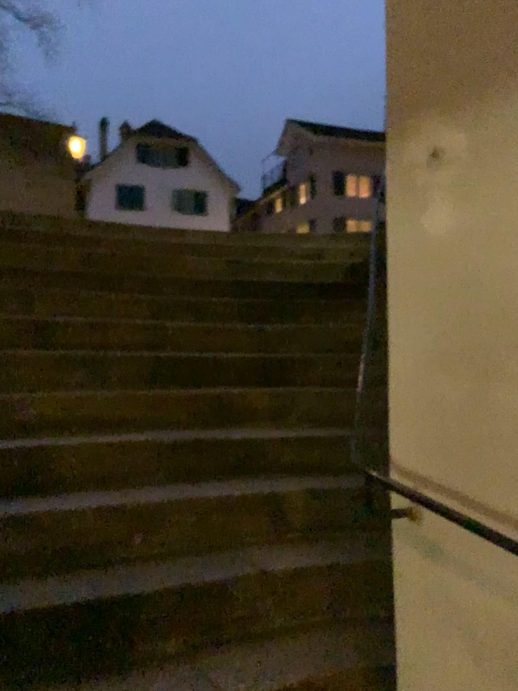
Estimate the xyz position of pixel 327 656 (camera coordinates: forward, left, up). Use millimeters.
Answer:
(2019, -194, -874)

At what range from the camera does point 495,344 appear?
4.75 feet

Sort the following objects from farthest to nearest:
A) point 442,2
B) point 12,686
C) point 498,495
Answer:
1. point 12,686
2. point 442,2
3. point 498,495

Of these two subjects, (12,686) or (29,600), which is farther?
(29,600)

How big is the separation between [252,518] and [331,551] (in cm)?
32

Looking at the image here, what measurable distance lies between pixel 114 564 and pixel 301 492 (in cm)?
79

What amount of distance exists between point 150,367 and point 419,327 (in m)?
2.06

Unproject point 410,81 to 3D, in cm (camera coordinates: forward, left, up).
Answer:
(166, -36, 63)

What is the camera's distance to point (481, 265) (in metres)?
1.47

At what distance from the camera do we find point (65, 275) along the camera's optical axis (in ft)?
14.1

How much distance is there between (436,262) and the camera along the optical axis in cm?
159

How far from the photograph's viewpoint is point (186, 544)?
2357 mm

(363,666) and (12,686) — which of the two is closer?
(12,686)

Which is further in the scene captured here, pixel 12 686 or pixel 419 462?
pixel 12 686

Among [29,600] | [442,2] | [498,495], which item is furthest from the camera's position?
[29,600]

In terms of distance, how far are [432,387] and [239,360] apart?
2162mm

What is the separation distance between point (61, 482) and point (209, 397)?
97cm

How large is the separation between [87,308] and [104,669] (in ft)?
7.93

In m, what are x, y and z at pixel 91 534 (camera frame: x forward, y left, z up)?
(2.27, 0.53, -0.60)

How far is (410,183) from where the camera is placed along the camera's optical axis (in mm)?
1668

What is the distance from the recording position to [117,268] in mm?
4596

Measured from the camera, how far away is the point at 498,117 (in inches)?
56.4

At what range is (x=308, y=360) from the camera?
3757 millimetres
